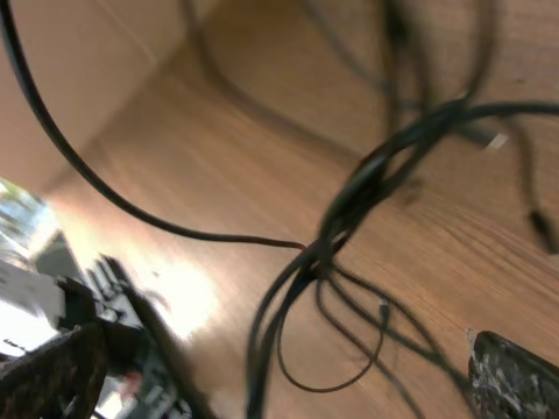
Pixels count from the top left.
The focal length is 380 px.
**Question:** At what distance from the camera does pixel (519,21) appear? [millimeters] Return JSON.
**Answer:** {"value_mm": 478}

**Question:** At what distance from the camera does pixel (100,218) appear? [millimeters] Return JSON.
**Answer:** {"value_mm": 712}

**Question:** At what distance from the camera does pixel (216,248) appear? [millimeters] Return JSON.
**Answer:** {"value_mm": 542}

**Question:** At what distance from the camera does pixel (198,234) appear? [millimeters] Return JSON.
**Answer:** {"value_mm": 558}

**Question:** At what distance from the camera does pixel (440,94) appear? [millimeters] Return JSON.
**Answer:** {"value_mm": 481}

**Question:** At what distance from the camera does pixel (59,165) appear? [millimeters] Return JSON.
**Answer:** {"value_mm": 864}

